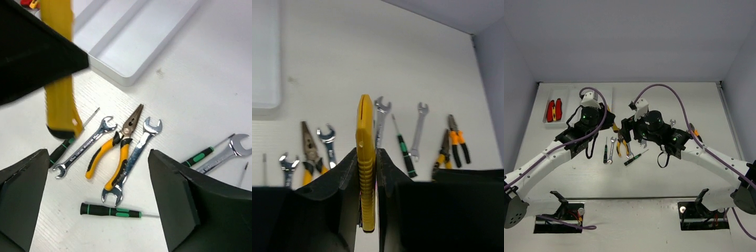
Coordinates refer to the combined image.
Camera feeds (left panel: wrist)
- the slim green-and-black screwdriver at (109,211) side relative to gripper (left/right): right
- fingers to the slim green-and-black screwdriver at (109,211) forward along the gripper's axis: 2.9cm
